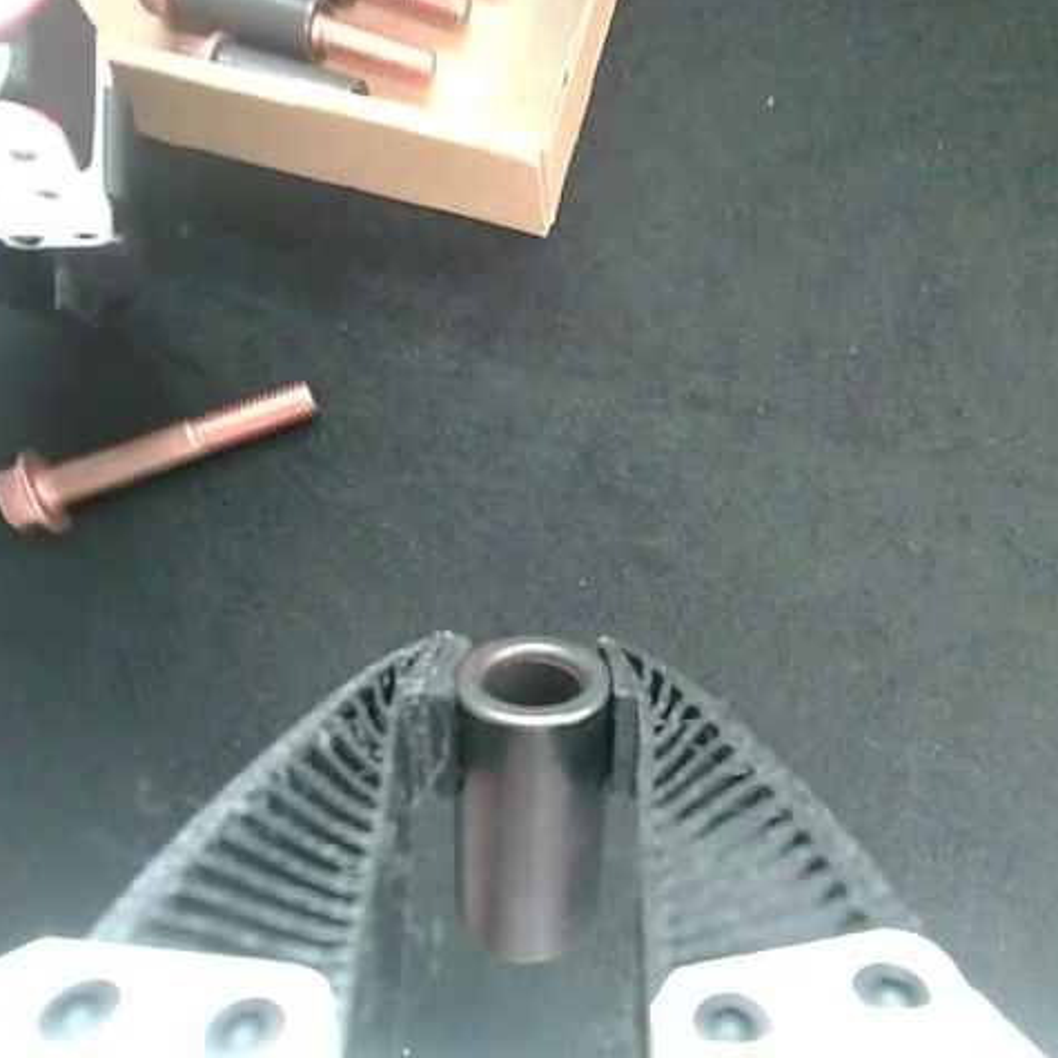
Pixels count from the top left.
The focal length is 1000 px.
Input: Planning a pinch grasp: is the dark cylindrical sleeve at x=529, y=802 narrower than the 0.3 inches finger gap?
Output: no
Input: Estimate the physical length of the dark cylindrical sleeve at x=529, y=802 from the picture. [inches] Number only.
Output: 1.7
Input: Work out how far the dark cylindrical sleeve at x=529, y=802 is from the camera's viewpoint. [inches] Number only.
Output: 4.7
